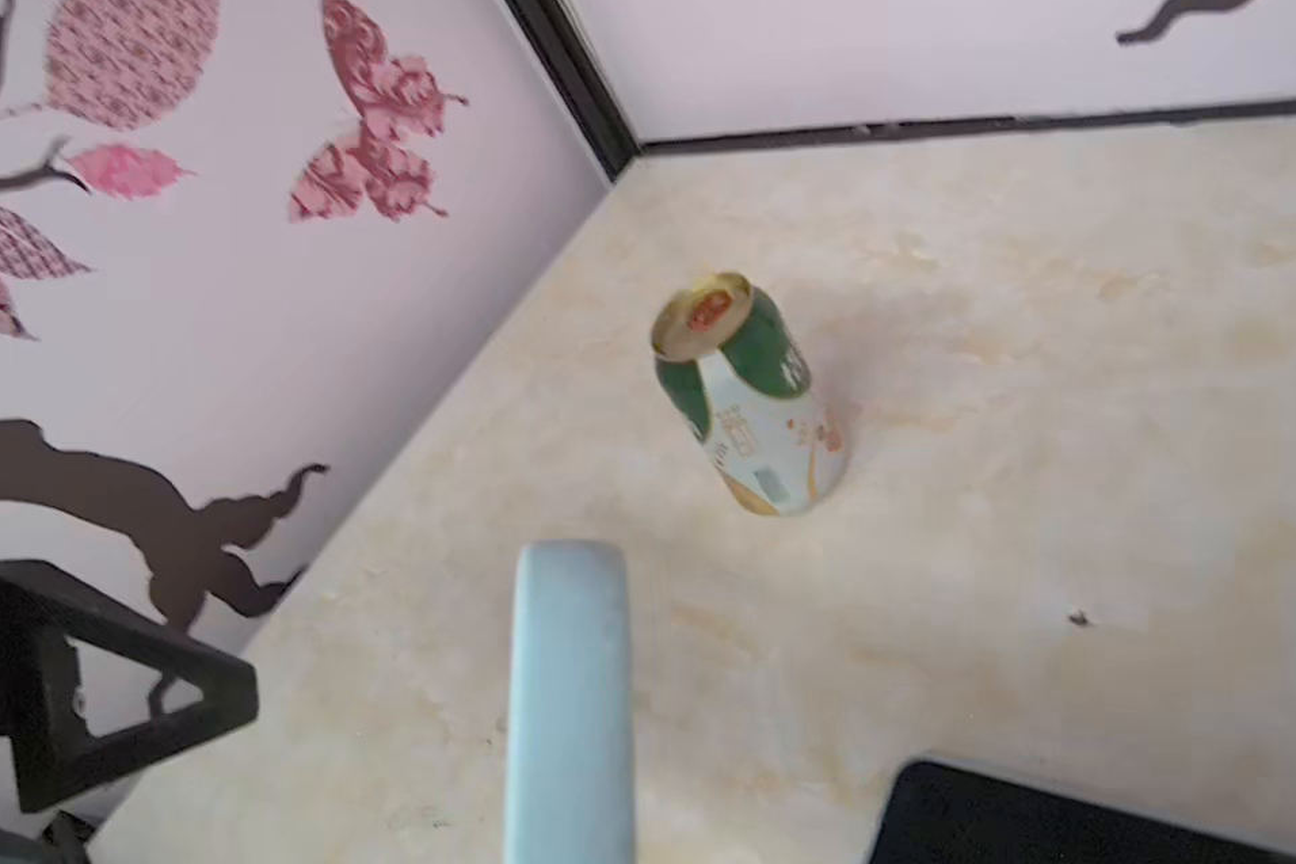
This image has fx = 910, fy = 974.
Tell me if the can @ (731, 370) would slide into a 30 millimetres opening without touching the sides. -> no
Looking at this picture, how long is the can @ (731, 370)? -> roughly 12.1 centimetres
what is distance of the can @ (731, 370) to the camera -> roughly 42.1 centimetres
